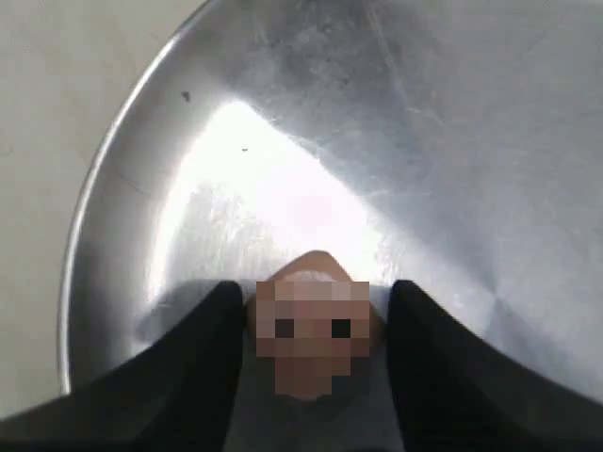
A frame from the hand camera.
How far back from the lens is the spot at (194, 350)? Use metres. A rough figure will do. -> around 0.08 metres
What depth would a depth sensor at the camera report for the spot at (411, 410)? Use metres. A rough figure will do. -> around 0.10 metres
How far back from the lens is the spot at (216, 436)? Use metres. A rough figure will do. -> around 0.09 metres
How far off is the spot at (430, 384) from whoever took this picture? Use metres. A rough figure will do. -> around 0.09 metres
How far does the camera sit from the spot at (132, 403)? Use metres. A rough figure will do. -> around 0.06 metres
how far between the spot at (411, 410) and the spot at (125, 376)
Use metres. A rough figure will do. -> around 0.06 metres
